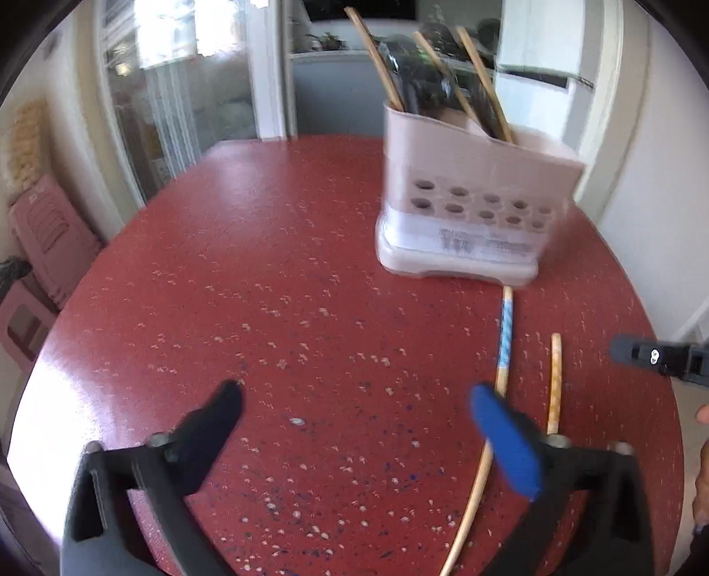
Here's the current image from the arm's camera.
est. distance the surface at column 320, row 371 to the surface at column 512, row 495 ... 15cm
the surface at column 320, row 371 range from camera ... 17cm
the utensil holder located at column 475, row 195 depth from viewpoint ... 17cm
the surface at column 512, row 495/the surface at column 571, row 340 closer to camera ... The surface at column 512, row 495
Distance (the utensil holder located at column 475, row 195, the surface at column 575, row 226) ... 30cm
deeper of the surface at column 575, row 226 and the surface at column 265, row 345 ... The surface at column 575, row 226
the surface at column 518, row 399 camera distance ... 16cm
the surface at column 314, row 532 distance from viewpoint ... 10cm
